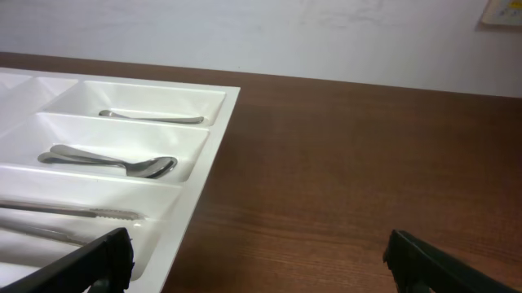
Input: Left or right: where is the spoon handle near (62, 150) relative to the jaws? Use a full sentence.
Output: With the gripper as reference, the spoon handle near (62, 150) sits to the left.
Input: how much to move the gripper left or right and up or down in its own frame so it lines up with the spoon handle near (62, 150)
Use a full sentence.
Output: Aligning the claw with the spoon handle near (62, 150) in the gripper's frame takes 10.7in to the left and 3.3in down.
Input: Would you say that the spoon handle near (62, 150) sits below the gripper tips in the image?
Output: No.
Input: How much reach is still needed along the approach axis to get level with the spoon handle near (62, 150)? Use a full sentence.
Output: For the fingertips to be even with the spoon handle near (62, 150), the arm must advance 9.9in.
